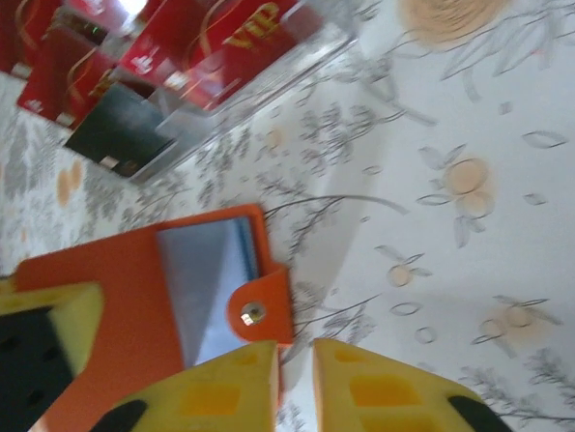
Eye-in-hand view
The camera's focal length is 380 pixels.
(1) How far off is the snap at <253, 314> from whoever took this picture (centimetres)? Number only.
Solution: 16.6
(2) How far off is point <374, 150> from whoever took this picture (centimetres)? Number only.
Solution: 14.7
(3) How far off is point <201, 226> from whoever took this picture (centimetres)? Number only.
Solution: 19.0
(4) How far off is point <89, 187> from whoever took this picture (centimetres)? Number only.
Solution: 34.9
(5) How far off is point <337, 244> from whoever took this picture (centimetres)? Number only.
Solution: 16.0
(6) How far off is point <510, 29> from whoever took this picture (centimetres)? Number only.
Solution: 11.4
